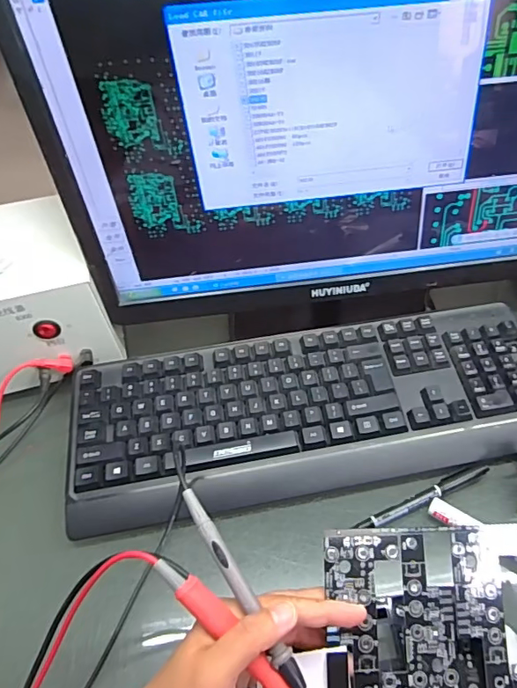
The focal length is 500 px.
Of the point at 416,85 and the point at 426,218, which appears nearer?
the point at 416,85

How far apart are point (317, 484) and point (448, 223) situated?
0.26 m

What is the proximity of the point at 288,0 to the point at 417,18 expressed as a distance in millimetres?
89

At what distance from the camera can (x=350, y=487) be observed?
0.42 meters

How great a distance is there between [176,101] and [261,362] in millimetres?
222

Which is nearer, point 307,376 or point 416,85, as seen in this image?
point 416,85

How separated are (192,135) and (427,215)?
20.9cm

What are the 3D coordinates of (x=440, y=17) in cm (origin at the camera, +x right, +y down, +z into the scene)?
(12.8, -22.7, 34.7)

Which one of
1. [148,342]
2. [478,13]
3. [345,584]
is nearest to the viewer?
[345,584]

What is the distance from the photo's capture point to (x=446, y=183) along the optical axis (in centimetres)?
42.1

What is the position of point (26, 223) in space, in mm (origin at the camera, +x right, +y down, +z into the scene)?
(-236, -124, 553)

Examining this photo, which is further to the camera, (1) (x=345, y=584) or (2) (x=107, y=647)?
(2) (x=107, y=647)

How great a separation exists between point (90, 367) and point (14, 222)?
182 mm

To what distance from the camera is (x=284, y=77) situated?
0.37 meters

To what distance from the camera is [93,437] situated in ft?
1.45

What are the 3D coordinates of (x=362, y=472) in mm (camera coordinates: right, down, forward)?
(91, 111, 417)

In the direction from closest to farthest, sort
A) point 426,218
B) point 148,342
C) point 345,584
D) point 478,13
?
point 345,584, point 478,13, point 426,218, point 148,342

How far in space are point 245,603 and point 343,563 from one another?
0.07 m

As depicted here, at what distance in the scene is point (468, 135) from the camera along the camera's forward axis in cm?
39.5

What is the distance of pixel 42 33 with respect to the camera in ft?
1.15

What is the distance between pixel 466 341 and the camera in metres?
0.46

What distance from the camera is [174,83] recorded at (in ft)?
1.22

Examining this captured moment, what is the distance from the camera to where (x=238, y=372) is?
1.527ft
